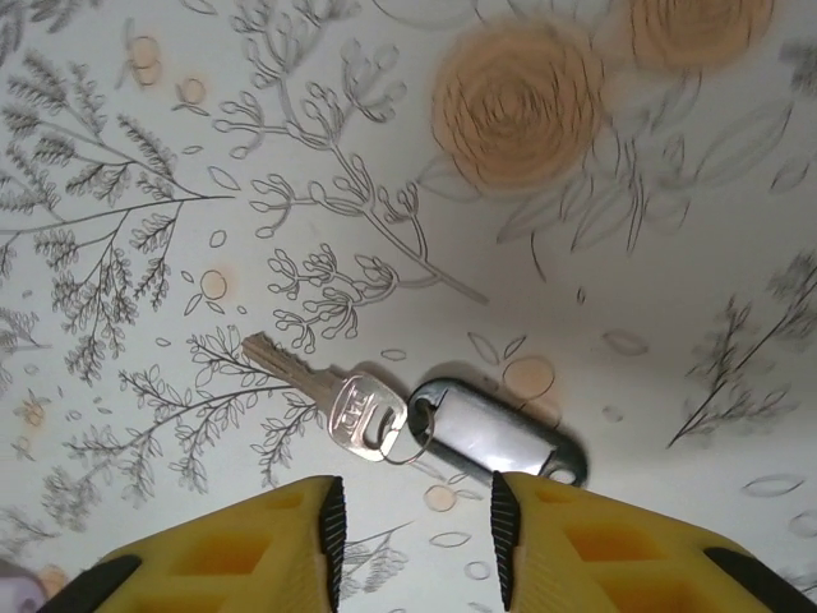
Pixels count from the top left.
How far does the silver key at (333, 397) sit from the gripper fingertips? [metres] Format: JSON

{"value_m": 0.054}

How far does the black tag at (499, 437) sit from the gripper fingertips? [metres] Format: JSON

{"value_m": 0.039}

